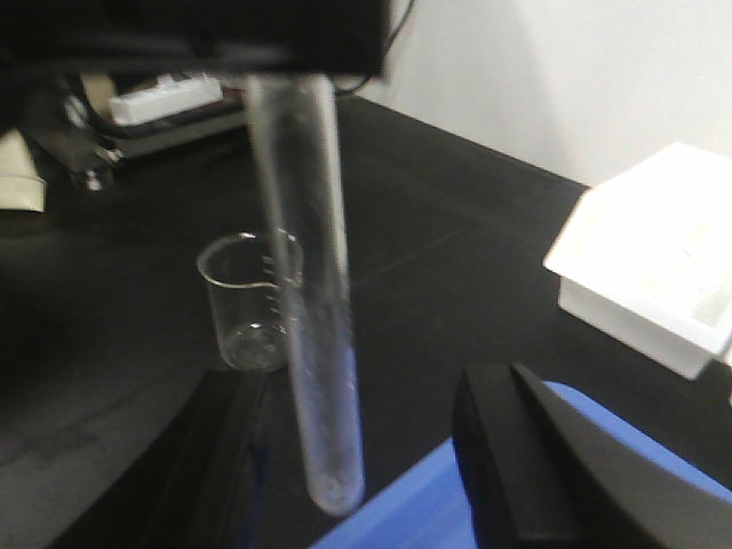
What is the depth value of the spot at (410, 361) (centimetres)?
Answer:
about 51.6 centimetres
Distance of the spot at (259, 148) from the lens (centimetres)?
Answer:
about 11.3 centimetres
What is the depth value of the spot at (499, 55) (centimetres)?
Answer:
about 82.2 centimetres
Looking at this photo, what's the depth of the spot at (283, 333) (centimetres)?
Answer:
about 46.8 centimetres
